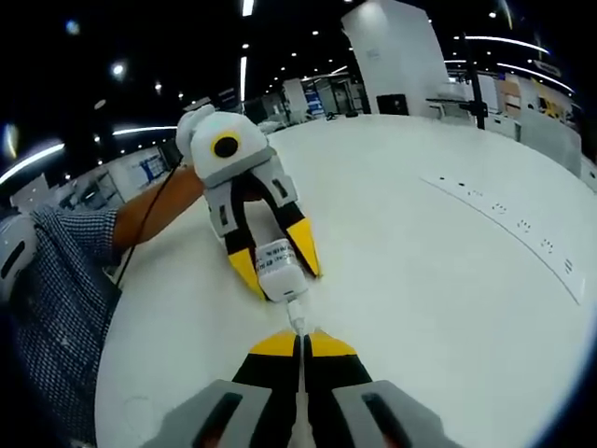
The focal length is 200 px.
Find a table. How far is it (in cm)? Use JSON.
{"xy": [420, 280], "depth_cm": 13.1}
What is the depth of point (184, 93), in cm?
332.0
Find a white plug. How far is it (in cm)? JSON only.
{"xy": [297, 315], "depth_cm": 13.6}
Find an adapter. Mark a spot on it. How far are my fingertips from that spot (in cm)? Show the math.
Where the fingertips would meet: pixel (318, 316), depth: about 12.8 cm
Adapter: pixel (278, 266), depth: about 14.2 cm
Ahead = object depth - fingertip depth = 14.2 - 12.8 = 1.4 cm
Right of the fingertips: about -2.8 cm
Down from the fingertips: about -3.3 cm
Straight-line distance = sqrt(ahead^2 + right^2 + down^2) = sqrt(1.4^2 + (-2.8)^2 + (-3.3)^2) = 4.5 cm
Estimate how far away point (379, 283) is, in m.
0.14
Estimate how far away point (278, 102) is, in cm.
509.4
